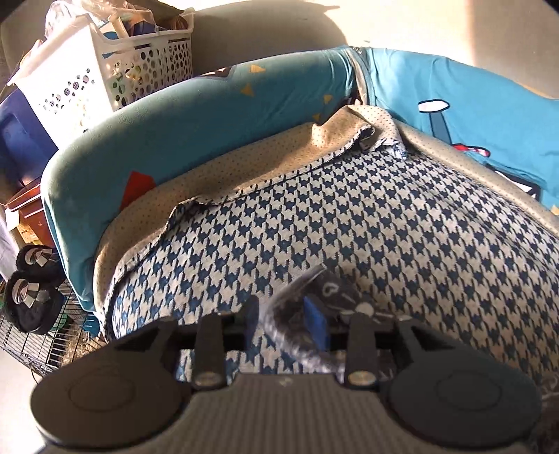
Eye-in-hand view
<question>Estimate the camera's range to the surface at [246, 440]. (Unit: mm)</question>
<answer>40 millimetres</answer>
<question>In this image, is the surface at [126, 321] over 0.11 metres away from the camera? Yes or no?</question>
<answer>yes</answer>
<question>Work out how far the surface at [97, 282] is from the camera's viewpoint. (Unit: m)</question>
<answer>0.260 metres</answer>
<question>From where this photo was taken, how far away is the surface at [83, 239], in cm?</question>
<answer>25.5 centimetres</answer>
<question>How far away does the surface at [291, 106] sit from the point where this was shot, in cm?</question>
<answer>36.8 centimetres</answer>
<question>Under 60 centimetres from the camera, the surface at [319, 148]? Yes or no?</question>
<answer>yes</answer>
